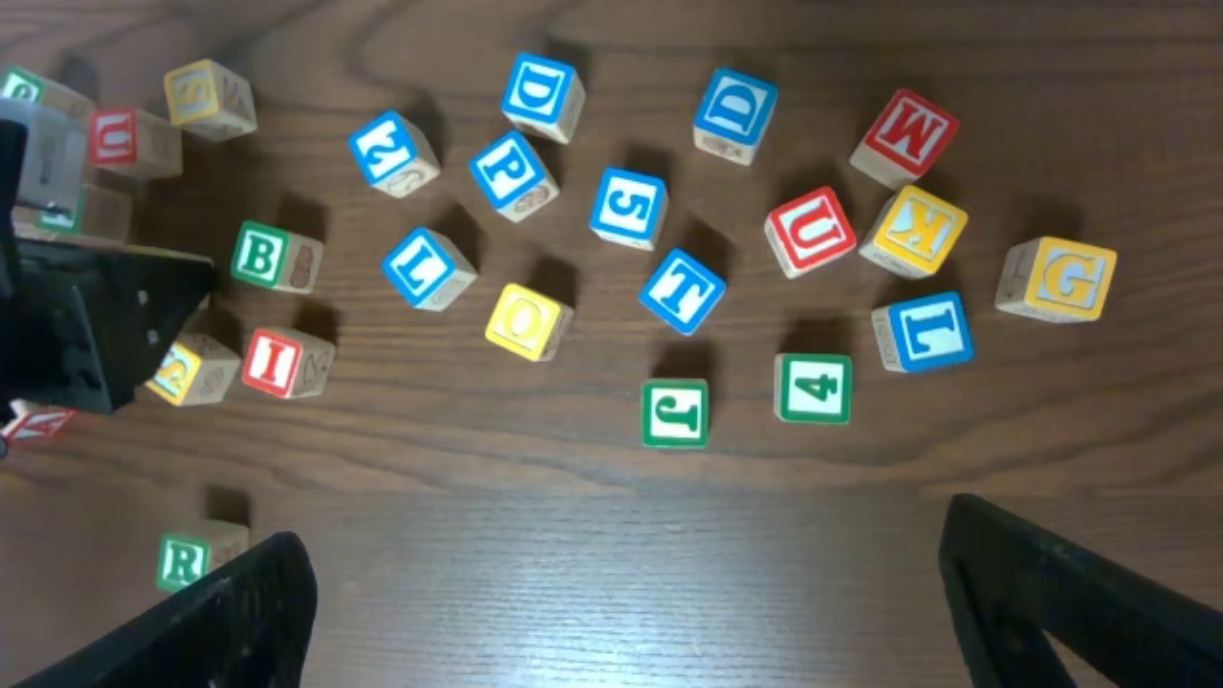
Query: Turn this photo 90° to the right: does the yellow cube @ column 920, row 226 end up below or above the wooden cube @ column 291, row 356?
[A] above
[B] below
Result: B
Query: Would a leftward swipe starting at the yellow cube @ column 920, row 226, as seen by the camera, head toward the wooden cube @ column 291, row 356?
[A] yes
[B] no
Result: A
